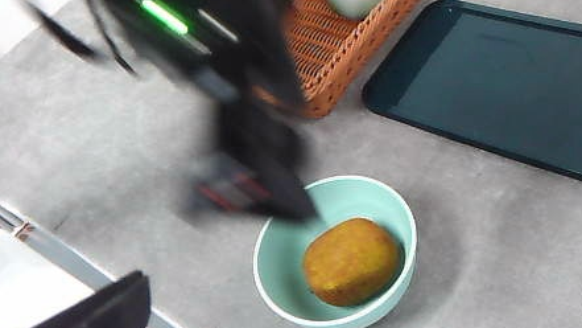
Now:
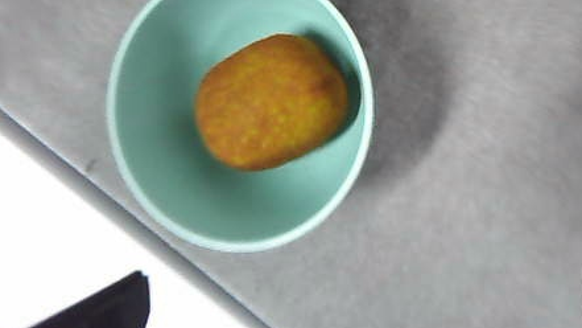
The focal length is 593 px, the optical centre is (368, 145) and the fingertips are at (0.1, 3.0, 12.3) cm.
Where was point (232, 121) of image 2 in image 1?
[329, 258]
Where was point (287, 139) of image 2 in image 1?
[362, 268]
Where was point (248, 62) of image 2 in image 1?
[341, 228]
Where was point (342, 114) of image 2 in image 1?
[395, 264]
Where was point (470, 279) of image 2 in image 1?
out of view
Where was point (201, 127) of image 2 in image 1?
[306, 269]
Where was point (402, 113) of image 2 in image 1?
[431, 273]
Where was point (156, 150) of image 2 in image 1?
[274, 285]
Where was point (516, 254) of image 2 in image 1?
out of view
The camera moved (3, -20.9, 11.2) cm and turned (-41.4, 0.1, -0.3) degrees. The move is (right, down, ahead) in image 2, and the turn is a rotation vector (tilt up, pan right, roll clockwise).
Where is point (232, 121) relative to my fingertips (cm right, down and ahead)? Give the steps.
Same point in image 1: (329, 258)
Lens distortion: small
Without the rotation = (329, 258) rotated by (41.4, -0.1, 0.3) degrees = (323, -206)
Disparity in y = -206 - 121 = -327 px
Pixels from centre = -206 - 145 = -351 px
Depth = (focal length · move down - pixels from centre · move ahead) / disparity = (593 · (-20.9) - (-351) · 11.2) / (-327) = (-12393.7 - (-3931.2)) / (-327) = -8462.5 / (-327) = 25.9 cm
Right of the camera = (x - centre x) · depth / focal length = (232 - 368) · 25.9 / 593 = -5.9 cm
Down from the camera = (y - centre y) · depth / focal length = (121 - 145) · 25.9 / 593 = -1.0 cm
Offset = (right, down, depth) - fingertips = (-5.9, -1.0, 25.9) - (0.1, 3.0, 12.3) = (-6.0, -4.0, 13.6) cm
If I closed now, would that point be between the fingertips? no
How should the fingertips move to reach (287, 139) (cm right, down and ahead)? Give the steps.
Same point in image 1: (362, 268)
Lens distortion: small
Without the rotation = (362, 268) rotated by (41.4, -0.1, 0.3) degrees = (361, -193)
Disparity in y = -193 - 139 = -332 px
Pixels from centre = -193 - 145 = -338 px
Depth = (focal length · move down - pixels from centre · move ahead) / disparity = (593 · (-20.9) - (-338) · 11.2) / (-332) = (-12393.7 - (-3785.6)) / (-332) = -8608.1 / (-332) = 25.9 cm
Right of the camera = (x - centre x) · depth / focal length = (287 - 368) · 25.9 / 593 = -3.5 cm
Down from the camera = (y - centre y) · depth / focal length = (139 - 145) · 25.9 / 593 = -0.3 cm
Offset = (right, down, depth) - fingertips = (-3.5, -0.3, 25.9) - (0.1, 3.0, 12.3) = (-3.6, -3.3, 13.6) cm
If I closed now, would that point be between the fingertips? no
